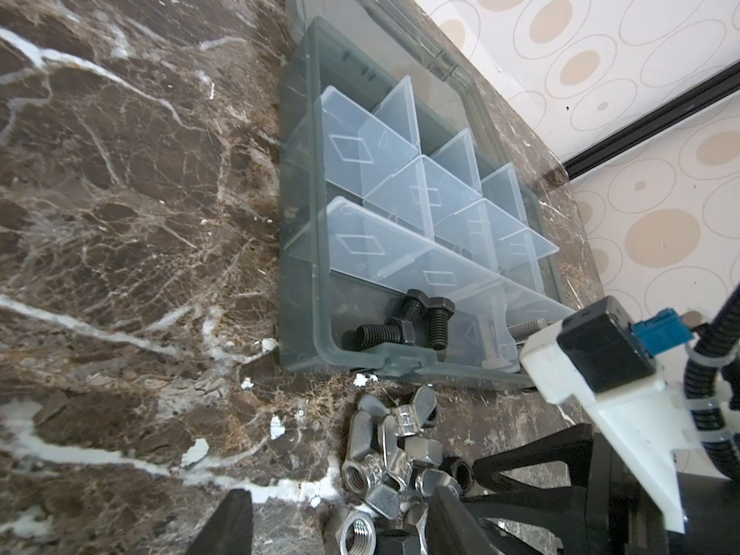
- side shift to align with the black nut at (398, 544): right by 0.033 meters
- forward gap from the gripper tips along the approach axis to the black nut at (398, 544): 0.047 meters
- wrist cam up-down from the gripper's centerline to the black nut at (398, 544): down by 0.090 meters
